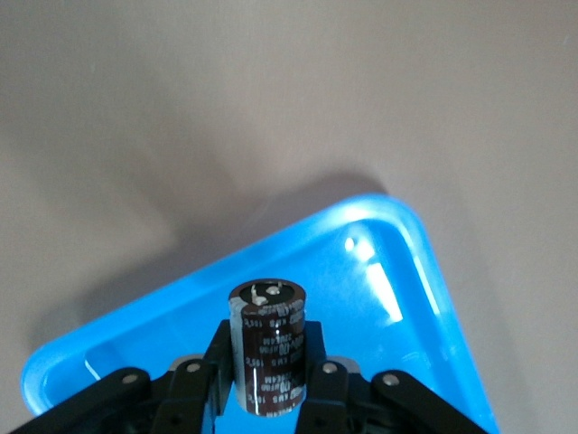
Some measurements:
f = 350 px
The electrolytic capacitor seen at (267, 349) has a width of 28 millimeters.
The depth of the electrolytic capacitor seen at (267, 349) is 131 millimeters.
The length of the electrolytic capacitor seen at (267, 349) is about 54 millimeters.
